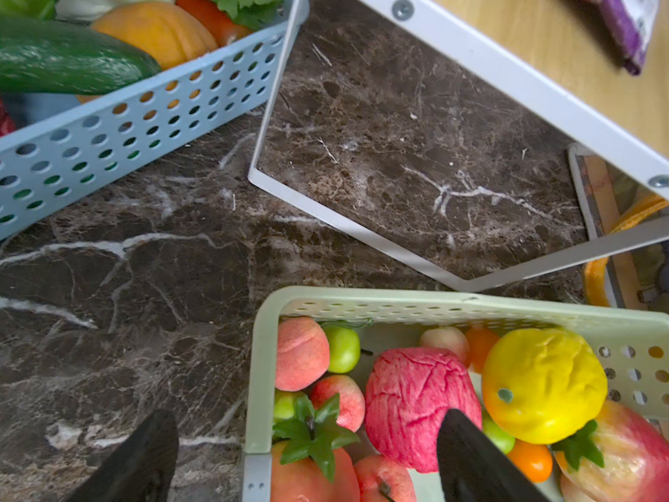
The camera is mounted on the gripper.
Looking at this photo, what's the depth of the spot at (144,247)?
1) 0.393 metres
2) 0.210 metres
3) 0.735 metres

2)

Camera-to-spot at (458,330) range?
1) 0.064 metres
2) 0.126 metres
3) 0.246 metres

3)

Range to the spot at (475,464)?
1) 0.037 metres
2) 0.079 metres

2)

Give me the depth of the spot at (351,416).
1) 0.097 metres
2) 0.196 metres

2)

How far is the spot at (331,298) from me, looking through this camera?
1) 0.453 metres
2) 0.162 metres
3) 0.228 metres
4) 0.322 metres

2)

